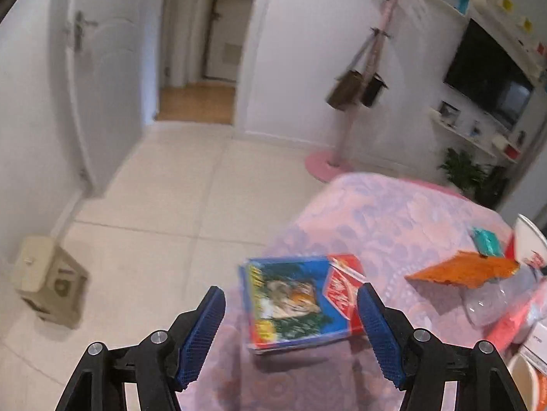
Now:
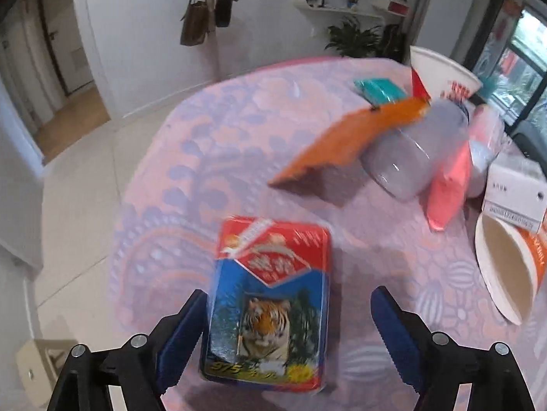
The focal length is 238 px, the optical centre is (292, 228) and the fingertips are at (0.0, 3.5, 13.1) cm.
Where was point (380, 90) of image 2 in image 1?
[487, 241]
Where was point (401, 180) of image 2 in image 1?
[480, 313]
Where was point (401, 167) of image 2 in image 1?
[484, 304]
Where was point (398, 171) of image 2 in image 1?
[481, 306]
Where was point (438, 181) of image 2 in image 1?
[502, 321]
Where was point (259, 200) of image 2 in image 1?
[397, 285]
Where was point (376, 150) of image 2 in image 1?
[478, 287]
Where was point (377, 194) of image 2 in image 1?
[461, 316]
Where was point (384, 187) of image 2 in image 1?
[468, 313]
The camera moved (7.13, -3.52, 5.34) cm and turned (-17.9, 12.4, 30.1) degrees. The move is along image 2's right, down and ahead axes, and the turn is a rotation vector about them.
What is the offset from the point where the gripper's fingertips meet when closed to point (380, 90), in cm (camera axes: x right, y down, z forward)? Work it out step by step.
In image 1: (487, 241)
Lens distortion: too large to triangulate
Estimated depth ≈ 20.7 cm
Right of the camera ≈ 9.3 cm
Down from the camera ≈ -14.5 cm
Offset = (right, down, depth) − fingertips = (9.3, -14.5, 20.7) − (0.0, 3.5, 13.1) = (9.3, -18.0, 7.6) cm
Is that point where the fingertips would close? no
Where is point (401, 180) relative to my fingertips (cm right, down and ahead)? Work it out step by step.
In image 1: (480, 313)
Lens distortion: too large to triangulate
Estimated depth ≈ 15.5 cm
Right of the camera ≈ 7.8 cm
Down from the camera ≈ -3.4 cm
Offset = (right, down, depth) − fingertips = (7.8, -3.4, 15.5) − (0.0, 3.5, 13.1) = (7.8, -6.9, 2.4) cm
Is that point where the fingertips would close? no
